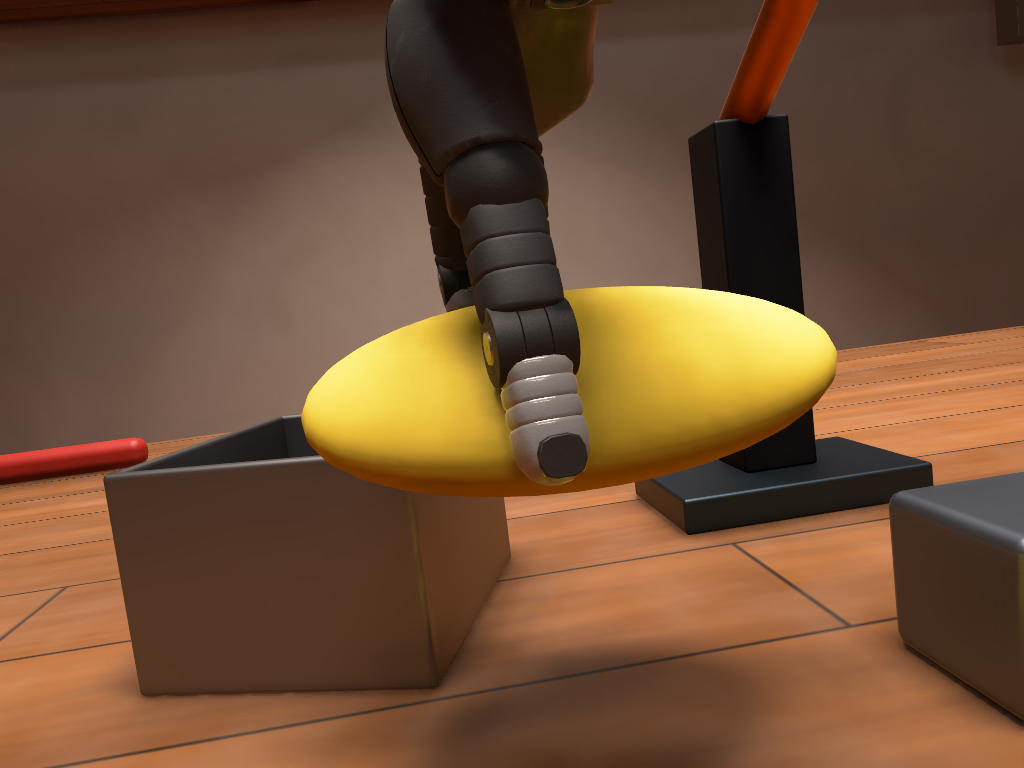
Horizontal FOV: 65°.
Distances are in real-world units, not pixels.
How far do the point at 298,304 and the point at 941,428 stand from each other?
2.33 metres

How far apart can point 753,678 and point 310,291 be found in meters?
2.54

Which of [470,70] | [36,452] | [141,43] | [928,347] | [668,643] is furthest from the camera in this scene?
[141,43]

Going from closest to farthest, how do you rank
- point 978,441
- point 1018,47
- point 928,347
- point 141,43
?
point 978,441 < point 928,347 < point 141,43 < point 1018,47

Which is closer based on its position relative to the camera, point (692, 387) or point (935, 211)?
point (692, 387)

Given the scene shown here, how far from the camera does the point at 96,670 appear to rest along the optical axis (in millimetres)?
312

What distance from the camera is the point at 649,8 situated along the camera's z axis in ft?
8.88

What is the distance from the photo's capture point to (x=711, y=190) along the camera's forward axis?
418 mm

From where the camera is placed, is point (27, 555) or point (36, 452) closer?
point (27, 555)

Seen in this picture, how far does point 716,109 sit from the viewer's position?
2.76 m

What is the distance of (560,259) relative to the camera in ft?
8.99

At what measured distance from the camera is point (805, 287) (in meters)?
2.86

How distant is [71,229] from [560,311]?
279.3 cm

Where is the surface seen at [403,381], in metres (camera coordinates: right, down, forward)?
(-0.024, -0.001, 0.178)

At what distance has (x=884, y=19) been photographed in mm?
2814

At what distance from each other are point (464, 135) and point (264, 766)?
0.18m

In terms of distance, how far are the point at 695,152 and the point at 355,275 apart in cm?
231.9

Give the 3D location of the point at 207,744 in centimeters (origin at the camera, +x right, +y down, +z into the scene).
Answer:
(-9.3, 11.0, 24.5)

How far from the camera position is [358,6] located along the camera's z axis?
8.487 feet

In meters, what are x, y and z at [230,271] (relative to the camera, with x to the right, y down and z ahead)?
(-0.911, -0.364, 2.605)

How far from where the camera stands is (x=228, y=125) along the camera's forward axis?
8.421ft

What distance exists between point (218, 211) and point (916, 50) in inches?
96.97
